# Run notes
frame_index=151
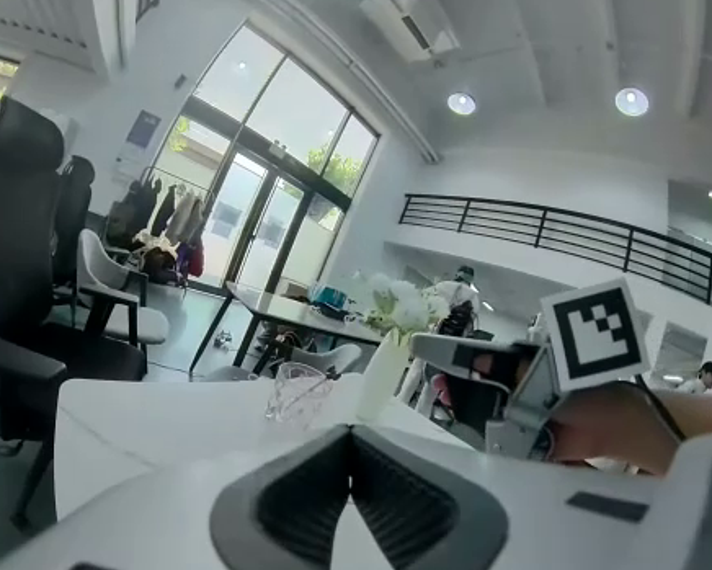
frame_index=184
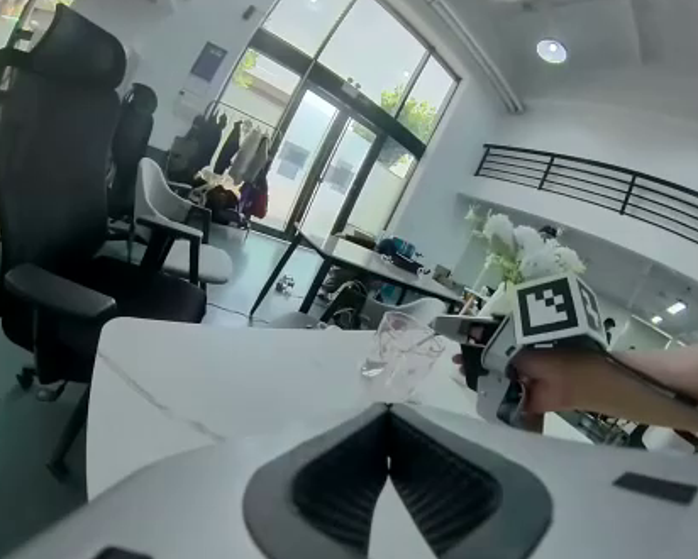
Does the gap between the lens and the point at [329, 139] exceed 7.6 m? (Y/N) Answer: N.
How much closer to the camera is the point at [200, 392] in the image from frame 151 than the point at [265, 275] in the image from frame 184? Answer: 2.34 m.
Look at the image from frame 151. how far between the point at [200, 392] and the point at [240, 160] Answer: 4.17 m.
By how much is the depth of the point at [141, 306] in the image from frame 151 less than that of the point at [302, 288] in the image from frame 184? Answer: 1.54 m.
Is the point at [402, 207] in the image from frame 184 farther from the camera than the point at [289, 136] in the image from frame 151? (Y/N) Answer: Y.
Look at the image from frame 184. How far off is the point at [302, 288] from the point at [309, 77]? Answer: 3.09 m.
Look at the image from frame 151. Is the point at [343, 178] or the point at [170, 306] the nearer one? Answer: The point at [170, 306].
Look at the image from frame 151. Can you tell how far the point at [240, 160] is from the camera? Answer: 3.53 m.
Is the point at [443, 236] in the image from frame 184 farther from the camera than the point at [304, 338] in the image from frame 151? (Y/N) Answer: Y.
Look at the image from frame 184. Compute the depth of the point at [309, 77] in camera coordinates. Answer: 3.20 m.
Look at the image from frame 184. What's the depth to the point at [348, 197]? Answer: 4.33 m.
